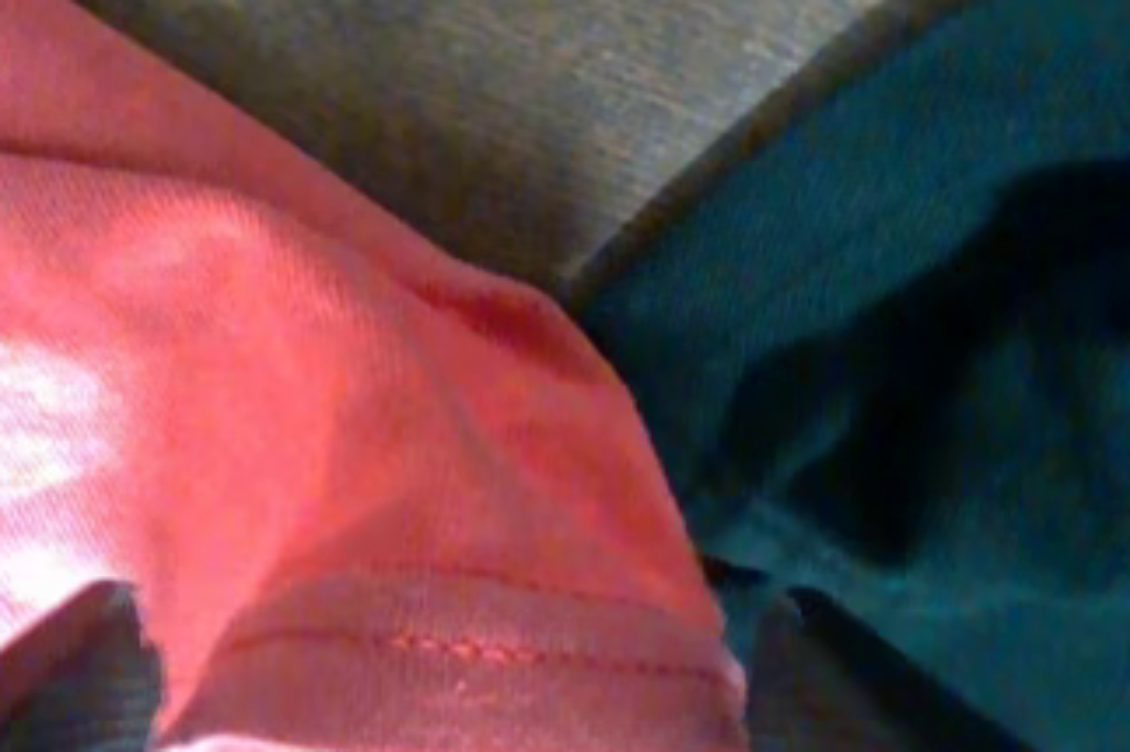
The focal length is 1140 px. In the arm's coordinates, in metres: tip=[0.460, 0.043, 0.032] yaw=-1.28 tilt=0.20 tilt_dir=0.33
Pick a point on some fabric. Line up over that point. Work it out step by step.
Fabric: at (1093, 348)
Spot straight below the gripper: (446, 646)
Offset right in the image ≈ 0.067 m
Offset up in the image ≈ 0.018 m
Image right, in the arm's axes = (cos(yaw), sin(yaw)) = (cos(-1.28), sin(-1.28)) = (0.287, -0.958)
Image up, in the arm's axes = (-sin(yaw), cos(yaw)) = (0.958, 0.287)
Move = offset right × image right + offset up × image up = 0.067 × (0.287, -0.958) + 0.018 × (0.958, 0.287) = (0.036, -0.059) m
New position = tip + move = (0.460, 0.043) + (0.036, -0.059) = (0.496, -0.016) m
Length of the move = √(0.036² + (-0.059)²) = 0.069 m
Lined up before moving (within 0.02 m)? 0.069 ≥ 0.02, so no
